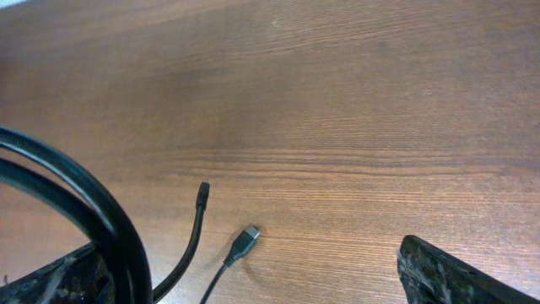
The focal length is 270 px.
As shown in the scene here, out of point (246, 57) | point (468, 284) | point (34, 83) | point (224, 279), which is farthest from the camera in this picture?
point (34, 83)

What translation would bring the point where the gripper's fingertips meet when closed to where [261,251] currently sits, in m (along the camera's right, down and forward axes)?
(-0.008, 0.082, 0.223)

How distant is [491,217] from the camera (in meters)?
0.26

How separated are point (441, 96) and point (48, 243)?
58.1 cm

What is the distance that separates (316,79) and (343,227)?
0.18 meters

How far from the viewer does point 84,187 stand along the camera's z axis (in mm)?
78

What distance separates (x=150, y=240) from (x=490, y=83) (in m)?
0.45

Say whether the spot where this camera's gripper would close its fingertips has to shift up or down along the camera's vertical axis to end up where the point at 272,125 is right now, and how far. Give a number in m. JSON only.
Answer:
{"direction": "up", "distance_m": 0.067}

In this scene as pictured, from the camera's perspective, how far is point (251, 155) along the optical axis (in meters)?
0.35

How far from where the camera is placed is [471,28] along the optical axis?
309 millimetres

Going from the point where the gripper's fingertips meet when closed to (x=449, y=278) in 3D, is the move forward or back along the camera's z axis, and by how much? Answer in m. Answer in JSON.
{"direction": "back", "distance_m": 0.024}

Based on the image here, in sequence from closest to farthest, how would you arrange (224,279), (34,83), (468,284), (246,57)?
(468,284), (224,279), (246,57), (34,83)

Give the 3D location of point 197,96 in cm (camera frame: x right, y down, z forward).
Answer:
(-10.4, -7.9, 40.4)

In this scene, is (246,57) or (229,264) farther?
(246,57)

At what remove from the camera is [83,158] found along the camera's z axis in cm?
44.3

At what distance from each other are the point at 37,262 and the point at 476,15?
685 millimetres

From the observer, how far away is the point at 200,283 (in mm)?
330

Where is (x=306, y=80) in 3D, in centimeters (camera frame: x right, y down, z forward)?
(5.0, -9.1, 35.6)

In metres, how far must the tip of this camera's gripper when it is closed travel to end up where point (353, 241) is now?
0.23

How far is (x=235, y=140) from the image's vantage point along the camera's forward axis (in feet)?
1.20

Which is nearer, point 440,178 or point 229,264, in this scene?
point 440,178

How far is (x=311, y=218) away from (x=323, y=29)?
0.25m

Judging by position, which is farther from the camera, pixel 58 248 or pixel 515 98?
pixel 58 248

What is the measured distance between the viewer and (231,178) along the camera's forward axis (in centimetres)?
35.2

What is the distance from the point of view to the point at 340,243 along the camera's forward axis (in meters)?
0.29

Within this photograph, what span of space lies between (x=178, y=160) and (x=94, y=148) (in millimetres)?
165

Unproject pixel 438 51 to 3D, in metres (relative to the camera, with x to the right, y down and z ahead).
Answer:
(0.197, -0.115, 0.314)
